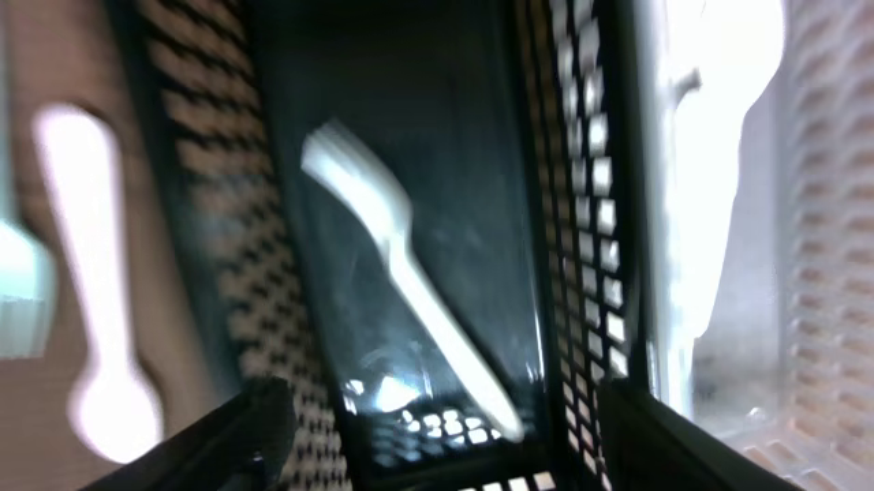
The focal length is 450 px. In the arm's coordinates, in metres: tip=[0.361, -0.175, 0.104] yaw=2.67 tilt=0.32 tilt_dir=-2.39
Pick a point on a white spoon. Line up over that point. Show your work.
White spoon: pixel (114, 407)
Where the gripper would land: (411, 285)
Gap right in the image ≈ -0.133 m
Gap up in the image ≈ -0.056 m
Image right, in the arm's axes = (cos(yaw), sin(yaw)) = (cos(2.67), sin(2.67)) = (-0.891, 0.454)
Image up, in the arm's axes = (-sin(yaw), cos(yaw)) = (-0.454, -0.891)
Move = gap right · image right + gap up · image up = -0.133 · (-0.891, 0.454) + (-0.056) · (-0.454, -0.891) = (0.144, -0.010) m
New position = tip + move = (0.361, -0.175) + (0.144, -0.010) = (0.505, -0.185) m
Length of the move = √(0.144² + (-0.010)²) = 0.144 m
Lined up before moving (within 0.02 m)? 0.144 ≥ 0.02, so no
